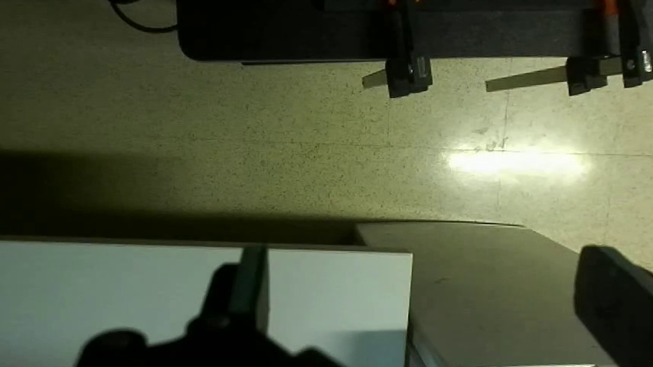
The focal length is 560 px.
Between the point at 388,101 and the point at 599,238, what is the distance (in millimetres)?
829

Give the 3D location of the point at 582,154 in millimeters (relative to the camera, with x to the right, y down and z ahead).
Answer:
(803, -91, 1781)

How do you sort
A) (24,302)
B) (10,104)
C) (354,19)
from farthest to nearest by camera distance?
(10,104)
(24,302)
(354,19)

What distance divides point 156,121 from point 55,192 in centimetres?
37.9

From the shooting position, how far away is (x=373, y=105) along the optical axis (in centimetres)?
170.2

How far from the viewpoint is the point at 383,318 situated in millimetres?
848

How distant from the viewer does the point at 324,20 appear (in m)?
0.599

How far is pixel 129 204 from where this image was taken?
1704 mm

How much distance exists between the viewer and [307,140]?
1704mm

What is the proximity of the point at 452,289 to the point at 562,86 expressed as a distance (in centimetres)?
96.6

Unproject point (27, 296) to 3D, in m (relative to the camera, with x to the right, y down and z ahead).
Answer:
(-0.439, 0.166, 0.816)

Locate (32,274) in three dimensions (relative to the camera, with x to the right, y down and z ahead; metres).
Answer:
(-0.430, 0.134, 0.812)

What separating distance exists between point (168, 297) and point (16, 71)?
1.156m

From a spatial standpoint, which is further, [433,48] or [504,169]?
[504,169]

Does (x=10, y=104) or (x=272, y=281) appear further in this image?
(x=10, y=104)

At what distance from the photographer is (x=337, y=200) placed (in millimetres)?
1740

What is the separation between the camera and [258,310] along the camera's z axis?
0.412 feet

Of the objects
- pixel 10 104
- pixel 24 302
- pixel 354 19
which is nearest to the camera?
pixel 354 19

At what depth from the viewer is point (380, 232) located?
163.2cm

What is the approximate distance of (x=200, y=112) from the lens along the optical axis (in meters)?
1.673

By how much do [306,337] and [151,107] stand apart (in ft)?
3.472

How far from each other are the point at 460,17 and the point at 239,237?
4.114 ft

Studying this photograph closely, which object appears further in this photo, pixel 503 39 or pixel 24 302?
pixel 24 302
